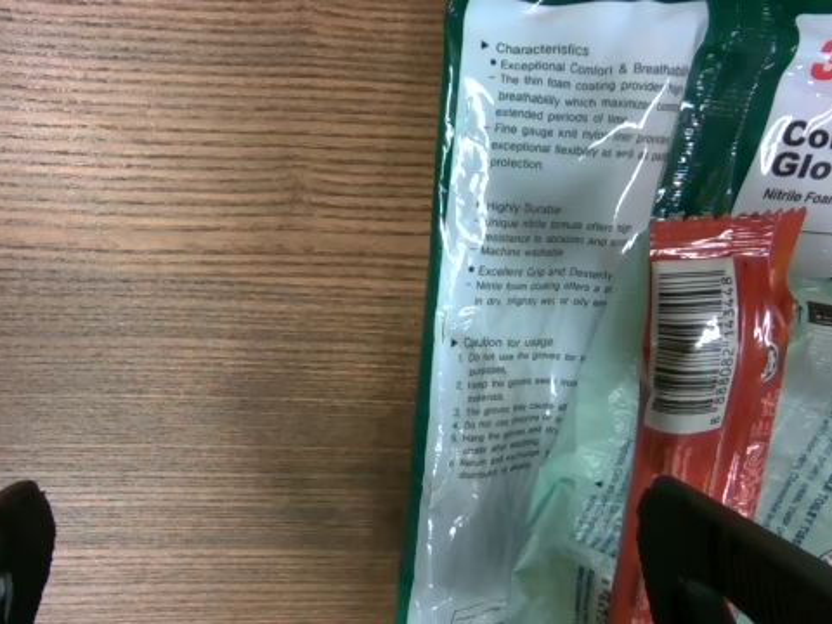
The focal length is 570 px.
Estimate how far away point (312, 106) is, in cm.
13.6
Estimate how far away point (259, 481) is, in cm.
16.1
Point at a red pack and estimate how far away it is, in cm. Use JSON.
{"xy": [720, 295], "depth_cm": 9.9}
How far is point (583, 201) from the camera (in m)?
0.13
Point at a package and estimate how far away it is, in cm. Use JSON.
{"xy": [565, 70], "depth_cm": 12.3}
